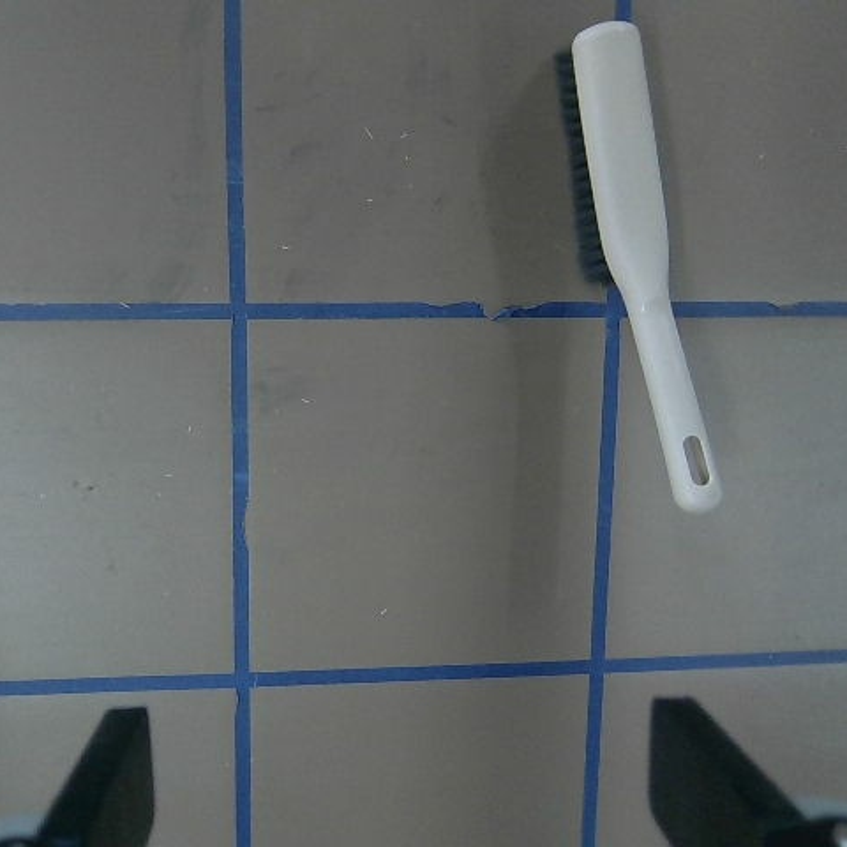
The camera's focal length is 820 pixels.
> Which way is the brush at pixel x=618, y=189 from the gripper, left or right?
Right.
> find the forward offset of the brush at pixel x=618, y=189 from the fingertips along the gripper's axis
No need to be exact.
32 centimetres.
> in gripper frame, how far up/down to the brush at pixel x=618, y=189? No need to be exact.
Up: 16 centimetres.
